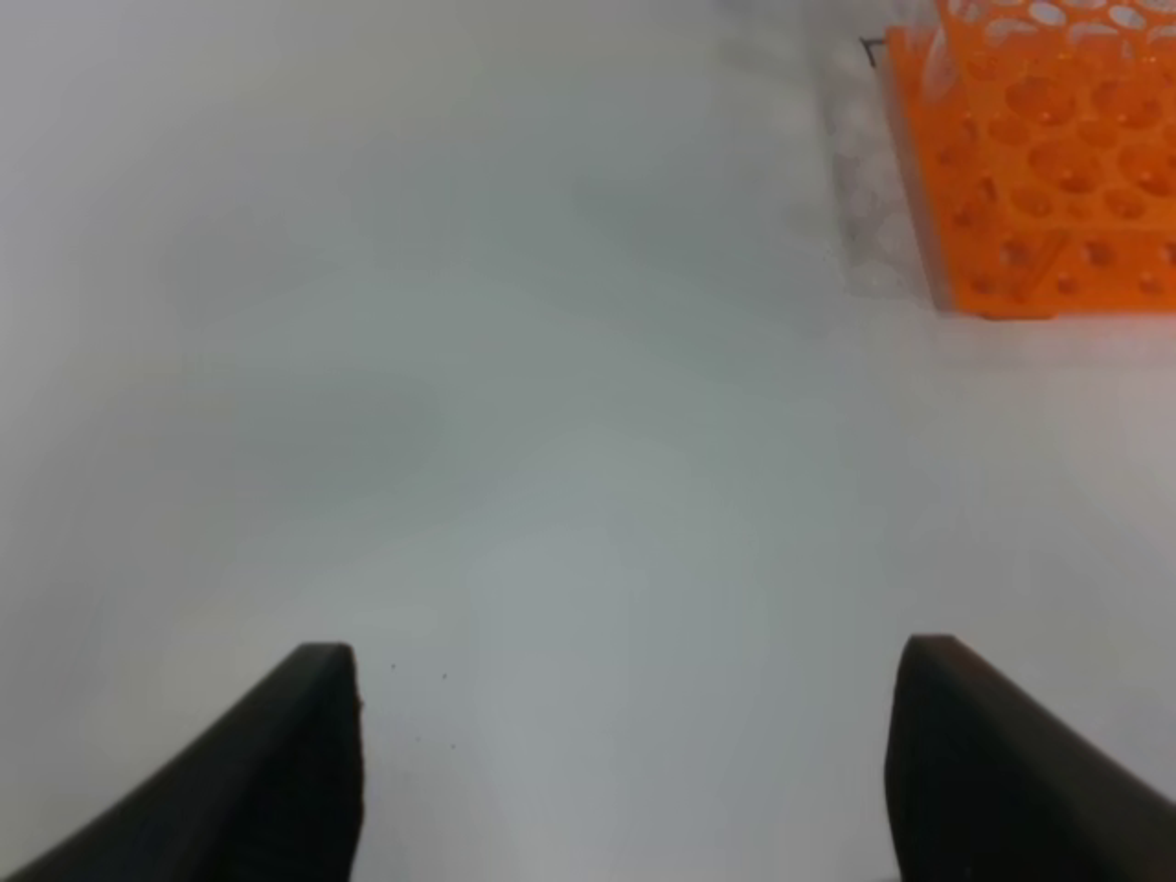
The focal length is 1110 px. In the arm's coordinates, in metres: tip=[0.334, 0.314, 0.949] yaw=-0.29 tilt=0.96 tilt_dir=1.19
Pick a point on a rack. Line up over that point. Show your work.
Rack: at (1048, 166)
Where the gripper would land: below the picture
Offset right in the picture ≈ 0.188 m
Offset up in the picture ≈ 0.268 m
Picture right, in the arm's axes = (cos(yaw), sin(yaw)) = (cos(-0.29), sin(-0.29)) = (0.958, -0.286)
Picture up, in the arm's axes = (-sin(yaw), cos(yaw)) = (0.286, 0.958)
Move = offset right * picture right + offset up * picture up = 0.188 * (0.958, -0.286) + 0.268 * (0.286, 0.958) = (0.257, 0.203) m
Target = tip + move = (0.334, 0.314) + (0.257, 0.203) = (0.591, 0.517) m
Length of the move = sqrt(0.257^2 + 0.203^2) = 0.328 m
Already lined up (within 0.02 m)? 0.328 >= 0.02, so no
